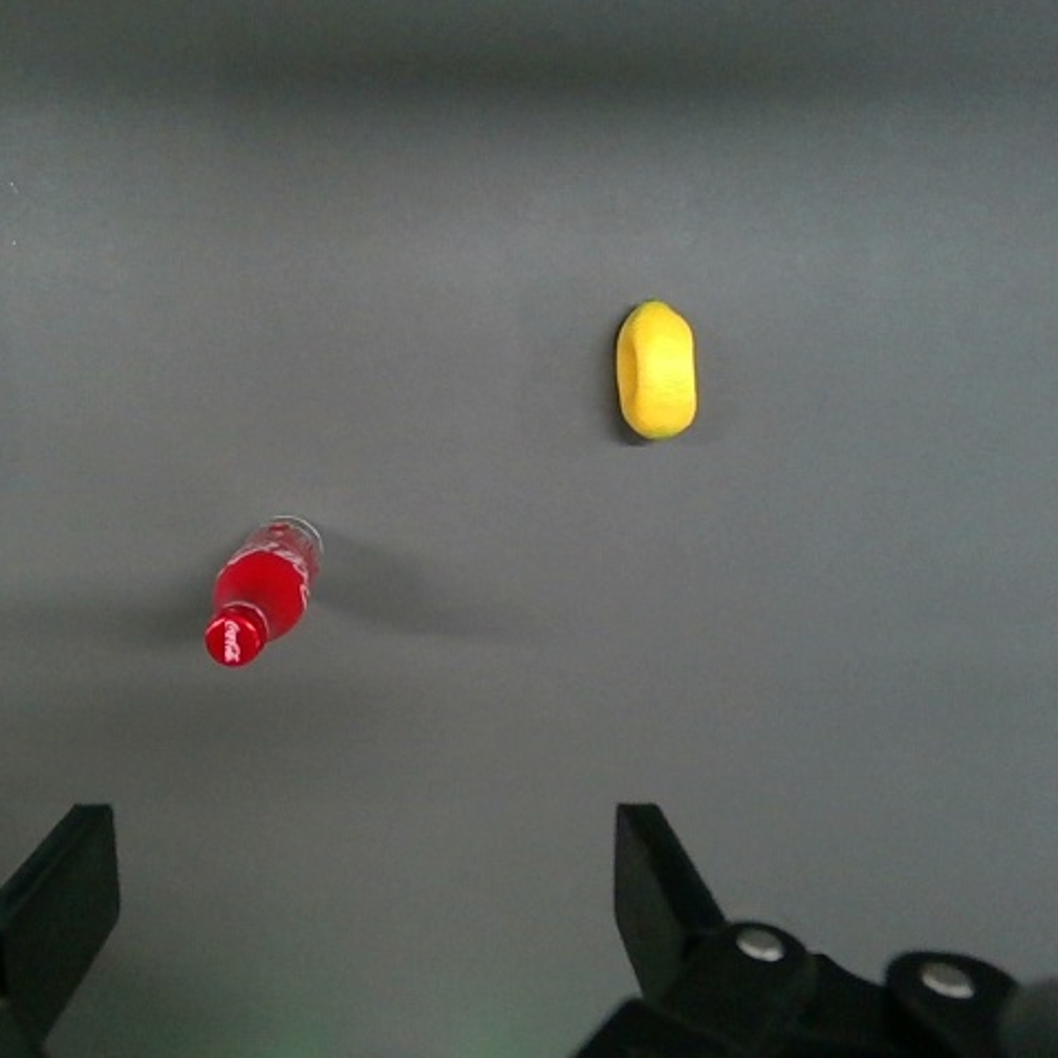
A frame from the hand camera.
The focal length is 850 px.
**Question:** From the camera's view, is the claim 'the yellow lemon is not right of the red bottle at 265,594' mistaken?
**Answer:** yes

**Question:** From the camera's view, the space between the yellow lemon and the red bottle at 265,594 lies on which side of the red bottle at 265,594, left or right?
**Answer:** right

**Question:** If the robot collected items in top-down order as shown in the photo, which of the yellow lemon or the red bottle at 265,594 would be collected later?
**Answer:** the red bottle

